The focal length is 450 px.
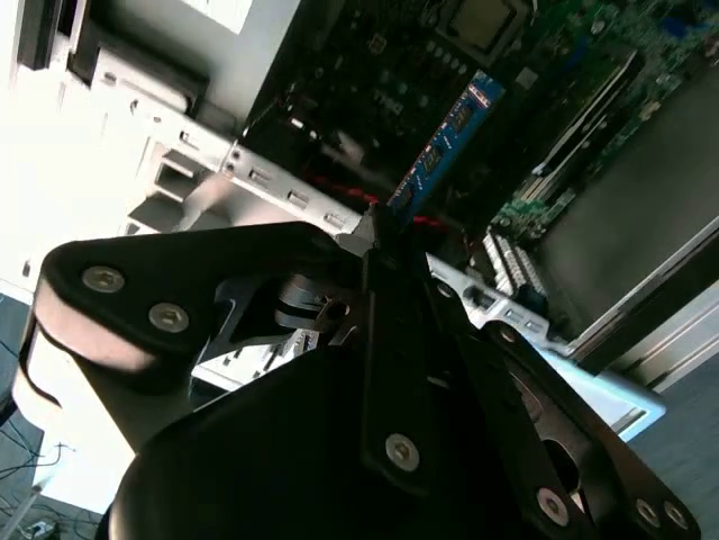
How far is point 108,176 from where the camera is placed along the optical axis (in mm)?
415

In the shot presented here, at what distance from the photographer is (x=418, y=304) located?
4.83 inches

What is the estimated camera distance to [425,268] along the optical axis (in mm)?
139

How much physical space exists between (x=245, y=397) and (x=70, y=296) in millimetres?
32

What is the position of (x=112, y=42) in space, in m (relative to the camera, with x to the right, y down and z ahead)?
(-0.113, -0.103, 0.202)

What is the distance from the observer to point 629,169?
0.343 meters

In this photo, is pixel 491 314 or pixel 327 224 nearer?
pixel 327 224

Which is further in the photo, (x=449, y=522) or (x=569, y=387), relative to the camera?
(x=569, y=387)

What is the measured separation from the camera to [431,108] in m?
0.352

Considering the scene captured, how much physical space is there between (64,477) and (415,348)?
2.440 meters

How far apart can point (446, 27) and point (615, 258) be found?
20.4cm

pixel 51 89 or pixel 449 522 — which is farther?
pixel 51 89

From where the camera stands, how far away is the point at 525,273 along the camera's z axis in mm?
355

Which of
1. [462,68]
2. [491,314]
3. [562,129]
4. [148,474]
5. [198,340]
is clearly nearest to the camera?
[148,474]

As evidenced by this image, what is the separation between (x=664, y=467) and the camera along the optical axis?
1913 millimetres

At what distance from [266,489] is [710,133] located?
0.357 metres

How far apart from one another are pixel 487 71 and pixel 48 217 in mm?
435

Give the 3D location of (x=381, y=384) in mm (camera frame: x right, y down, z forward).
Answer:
(4, 20, 77)

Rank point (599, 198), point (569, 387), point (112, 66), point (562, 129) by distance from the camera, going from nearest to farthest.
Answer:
point (569, 387)
point (112, 66)
point (562, 129)
point (599, 198)

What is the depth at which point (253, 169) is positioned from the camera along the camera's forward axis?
0.737ft

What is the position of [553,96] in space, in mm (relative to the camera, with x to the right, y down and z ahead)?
(142, -123, 320)

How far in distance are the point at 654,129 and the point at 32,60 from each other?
401mm

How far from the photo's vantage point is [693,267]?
24.0 cm
